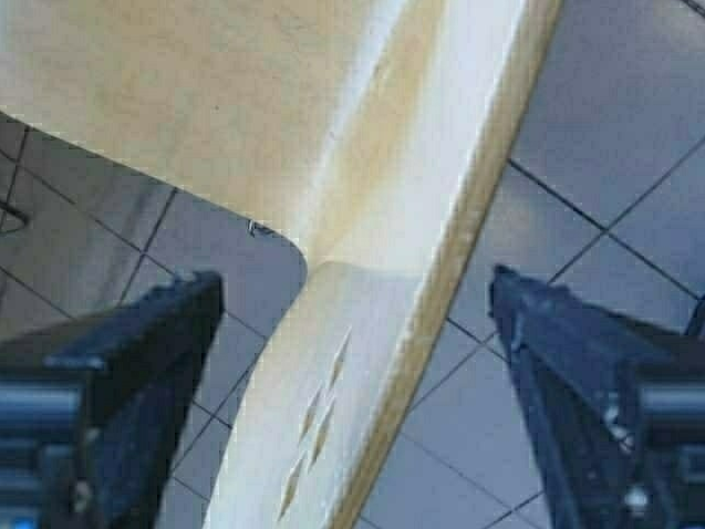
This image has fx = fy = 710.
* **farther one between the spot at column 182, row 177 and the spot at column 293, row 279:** The spot at column 293, row 279.
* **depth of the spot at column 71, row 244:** 130 cm.
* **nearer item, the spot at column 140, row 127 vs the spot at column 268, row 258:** The spot at column 140, row 127.
